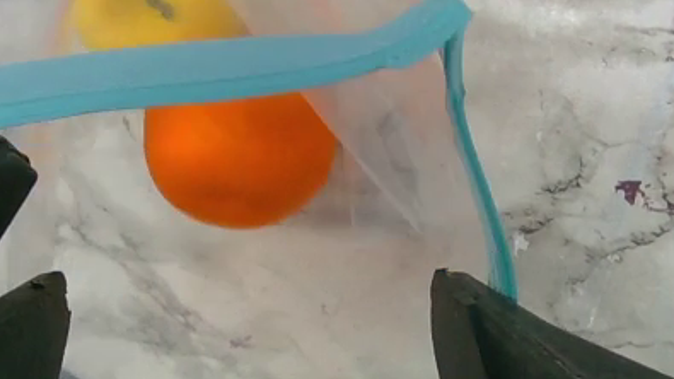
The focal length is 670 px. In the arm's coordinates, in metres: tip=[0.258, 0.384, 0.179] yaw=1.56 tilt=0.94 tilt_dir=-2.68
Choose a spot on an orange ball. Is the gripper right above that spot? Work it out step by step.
Orange ball: pixel (236, 185)
Spot straight below the gripper: (466, 224)
Offset right in the picture ≈ -0.053 m
Offset up in the picture ≈ 0.020 m
Picture right, in the arm's axes = (cos(yaw), sin(yaw)) = (cos(1.56), sin(1.56)) = (0.011, 1.000)
Picture up, in the arm's axes = (-sin(yaw), cos(yaw)) = (-1.000, 0.011)
Move = offset right × picture right + offset up × picture up = -0.053 × (0.011, 1.000) + 0.020 × (-1.000, 0.011) = (-0.021, -0.053) m
Target = tip + move = (0.258, 0.384) + (-0.021, -0.053) = (0.237, 0.331) m
Length of the move = √((-0.021)² + (-0.053)²) = 0.057 m
Lined up (within 0.02 m)? 0.057 ≥ 0.02, so no
